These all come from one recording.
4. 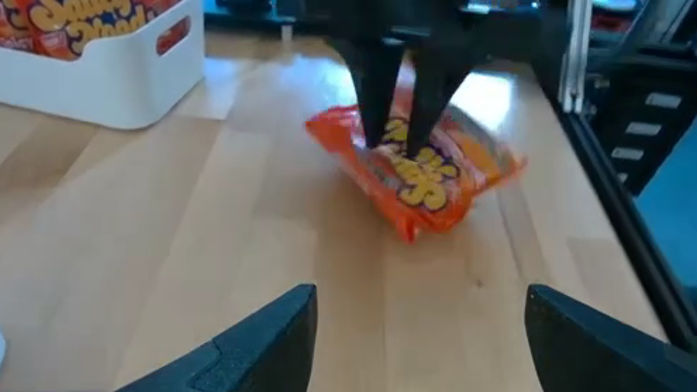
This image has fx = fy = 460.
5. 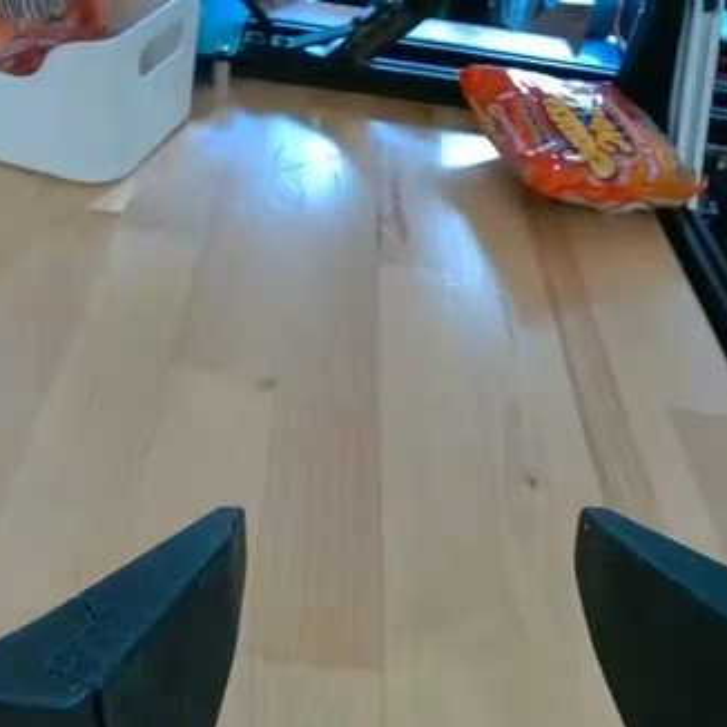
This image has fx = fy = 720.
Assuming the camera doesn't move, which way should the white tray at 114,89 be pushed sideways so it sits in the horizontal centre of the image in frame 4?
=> right
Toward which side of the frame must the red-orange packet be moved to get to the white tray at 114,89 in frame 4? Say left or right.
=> left
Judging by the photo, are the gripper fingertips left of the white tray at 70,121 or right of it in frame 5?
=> right
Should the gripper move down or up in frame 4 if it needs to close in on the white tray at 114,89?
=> up
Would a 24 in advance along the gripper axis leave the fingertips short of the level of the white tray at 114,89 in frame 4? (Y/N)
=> N
